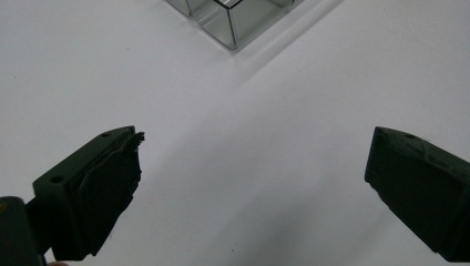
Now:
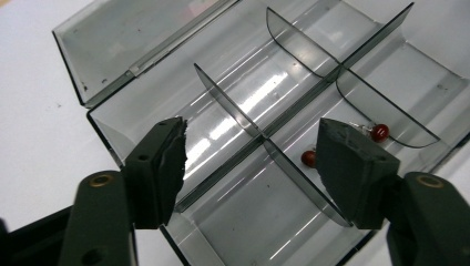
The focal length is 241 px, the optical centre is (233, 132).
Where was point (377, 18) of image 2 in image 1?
out of view
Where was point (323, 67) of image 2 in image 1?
out of view
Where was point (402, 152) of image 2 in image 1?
out of view
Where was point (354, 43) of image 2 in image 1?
out of view
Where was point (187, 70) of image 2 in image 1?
out of view
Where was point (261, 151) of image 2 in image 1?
out of view
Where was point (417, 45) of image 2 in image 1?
out of view
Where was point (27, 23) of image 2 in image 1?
out of view
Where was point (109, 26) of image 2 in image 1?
out of view
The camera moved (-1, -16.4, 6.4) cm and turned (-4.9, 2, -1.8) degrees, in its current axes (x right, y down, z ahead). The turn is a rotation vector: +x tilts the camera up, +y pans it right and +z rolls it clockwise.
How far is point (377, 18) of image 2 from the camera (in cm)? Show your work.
In image 1: out of view, so can't triangulate
Depth ≈ 17.0 cm
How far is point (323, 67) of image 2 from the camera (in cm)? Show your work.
In image 1: out of view, so can't triangulate
Depth ≈ 14.7 cm
